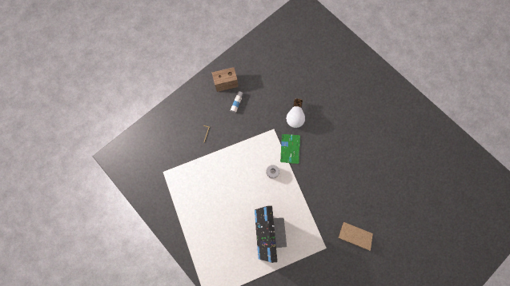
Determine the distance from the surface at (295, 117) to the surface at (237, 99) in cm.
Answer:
about 18 centimeters
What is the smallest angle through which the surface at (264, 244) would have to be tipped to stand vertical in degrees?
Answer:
about 15°
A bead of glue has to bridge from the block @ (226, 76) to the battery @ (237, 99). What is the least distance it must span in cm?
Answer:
about 2 centimeters
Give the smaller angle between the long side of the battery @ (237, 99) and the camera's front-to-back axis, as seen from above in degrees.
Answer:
about 21°
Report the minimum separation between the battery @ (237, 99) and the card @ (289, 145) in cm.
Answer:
about 15 centimeters
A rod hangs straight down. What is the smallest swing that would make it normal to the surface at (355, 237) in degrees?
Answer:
about 23°
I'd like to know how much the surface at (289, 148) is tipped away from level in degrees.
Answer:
about 0°
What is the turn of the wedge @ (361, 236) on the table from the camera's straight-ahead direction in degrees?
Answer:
about 68°
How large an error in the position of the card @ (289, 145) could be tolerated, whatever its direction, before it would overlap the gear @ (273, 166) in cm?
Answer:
about 2 centimeters
